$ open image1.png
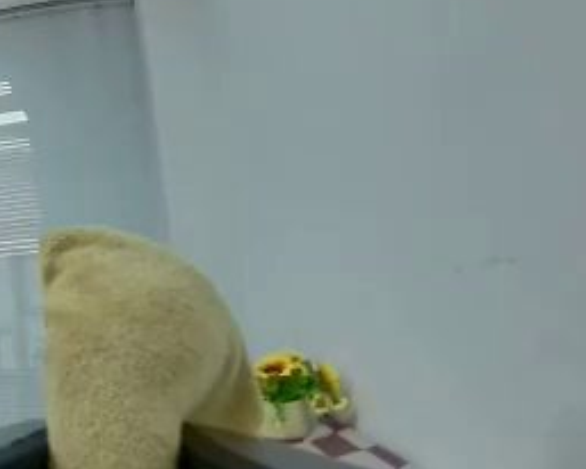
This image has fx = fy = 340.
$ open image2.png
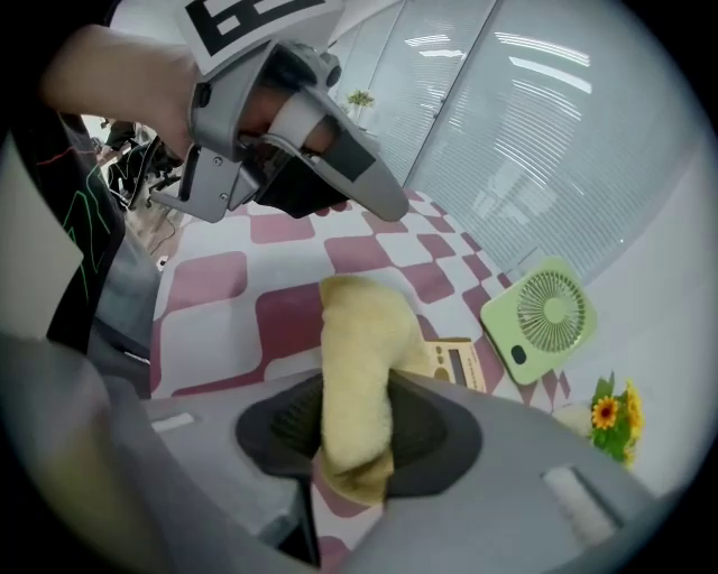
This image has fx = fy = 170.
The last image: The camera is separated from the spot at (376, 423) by 8.0 cm.
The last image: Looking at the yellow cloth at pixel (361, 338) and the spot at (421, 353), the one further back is the spot at (421, 353).
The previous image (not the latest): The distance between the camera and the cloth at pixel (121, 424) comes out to 7.6 cm.
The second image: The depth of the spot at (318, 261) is 19.7 cm.
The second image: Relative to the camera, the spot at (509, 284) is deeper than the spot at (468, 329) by 12.3 cm.
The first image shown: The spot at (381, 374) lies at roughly 62.6 cm from the camera.
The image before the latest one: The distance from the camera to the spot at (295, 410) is 63.3 cm.
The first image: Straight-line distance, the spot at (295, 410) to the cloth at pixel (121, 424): 62.3 cm.
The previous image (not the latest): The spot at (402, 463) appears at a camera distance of 53.6 cm.
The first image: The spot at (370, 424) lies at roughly 64.3 cm from the camera.
